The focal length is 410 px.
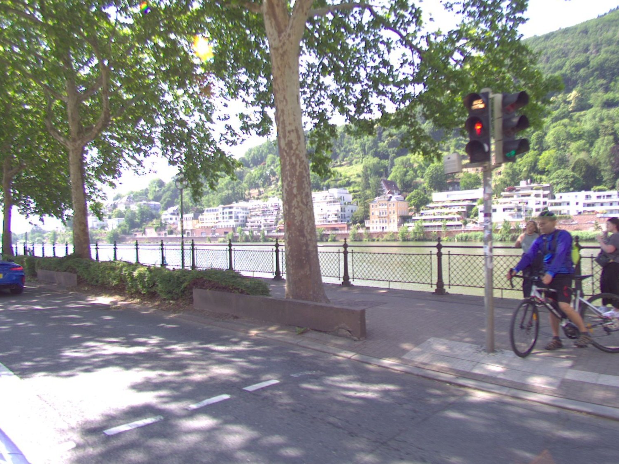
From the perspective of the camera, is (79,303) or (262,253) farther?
(262,253)

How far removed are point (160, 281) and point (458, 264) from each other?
6966 millimetres

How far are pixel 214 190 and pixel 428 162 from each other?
11837 millimetres

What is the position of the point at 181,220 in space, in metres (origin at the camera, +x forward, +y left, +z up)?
(16.15, 4.97, 0.42)

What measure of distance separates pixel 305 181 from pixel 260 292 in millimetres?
2286

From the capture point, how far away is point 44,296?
12.9 m

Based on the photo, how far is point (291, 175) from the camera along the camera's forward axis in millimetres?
8192

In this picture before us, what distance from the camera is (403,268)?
33.1 ft

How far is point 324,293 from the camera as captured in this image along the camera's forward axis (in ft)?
26.8

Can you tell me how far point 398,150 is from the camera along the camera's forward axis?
1128 centimetres

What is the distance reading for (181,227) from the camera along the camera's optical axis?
53.2ft

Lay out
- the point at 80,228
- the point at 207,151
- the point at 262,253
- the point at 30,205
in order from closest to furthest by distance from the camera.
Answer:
the point at 262,253
the point at 80,228
the point at 207,151
the point at 30,205

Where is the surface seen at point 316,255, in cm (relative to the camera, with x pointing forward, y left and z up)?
(813, -16, -45)

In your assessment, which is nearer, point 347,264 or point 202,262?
point 347,264

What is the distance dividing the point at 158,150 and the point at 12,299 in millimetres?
10563

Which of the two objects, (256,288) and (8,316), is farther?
(8,316)

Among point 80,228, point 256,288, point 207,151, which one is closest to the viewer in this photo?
point 256,288

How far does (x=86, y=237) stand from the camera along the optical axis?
16.1 meters

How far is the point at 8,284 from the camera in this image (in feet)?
37.4

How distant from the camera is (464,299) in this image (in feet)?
29.0

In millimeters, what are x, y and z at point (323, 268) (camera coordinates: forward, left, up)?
(8080, -291, -698)

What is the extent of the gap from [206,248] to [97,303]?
5143 mm

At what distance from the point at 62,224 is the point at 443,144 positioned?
1244 inches
